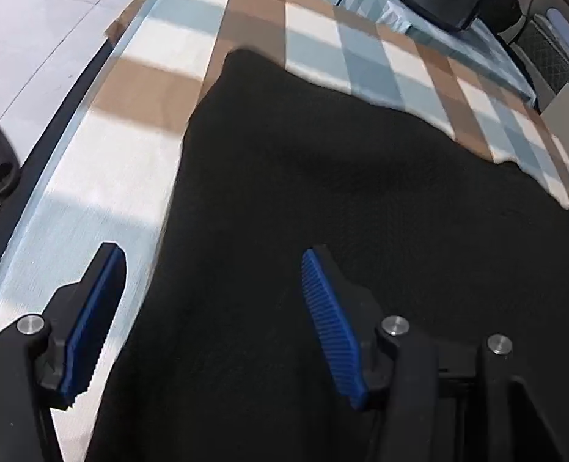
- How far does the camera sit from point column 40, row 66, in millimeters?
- 964 mm
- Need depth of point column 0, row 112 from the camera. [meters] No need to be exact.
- 0.83 m
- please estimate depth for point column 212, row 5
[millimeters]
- 342 mm
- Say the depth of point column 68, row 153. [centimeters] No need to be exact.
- 21 cm
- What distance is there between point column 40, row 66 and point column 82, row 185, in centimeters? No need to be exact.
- 113 cm
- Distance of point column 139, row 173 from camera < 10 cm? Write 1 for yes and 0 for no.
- 0
